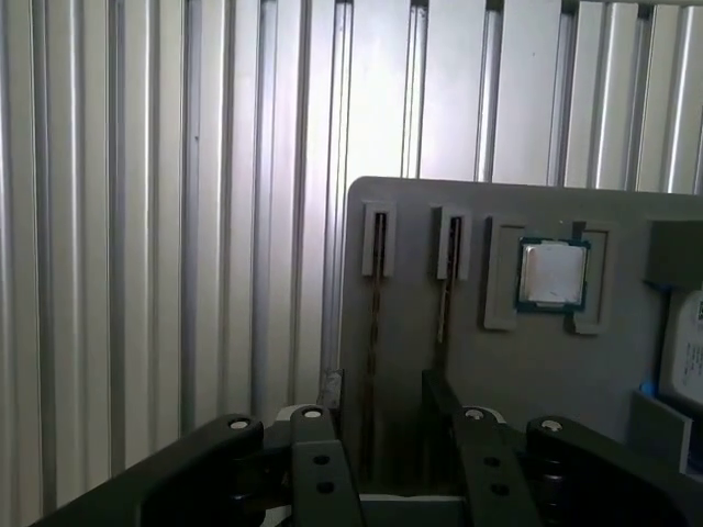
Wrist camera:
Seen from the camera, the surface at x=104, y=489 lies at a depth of 3.2 in.
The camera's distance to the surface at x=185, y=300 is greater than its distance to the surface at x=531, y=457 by 5.1 in.
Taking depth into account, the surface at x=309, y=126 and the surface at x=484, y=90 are 3.7 in apart.
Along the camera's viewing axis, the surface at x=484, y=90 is 8.9 in out.
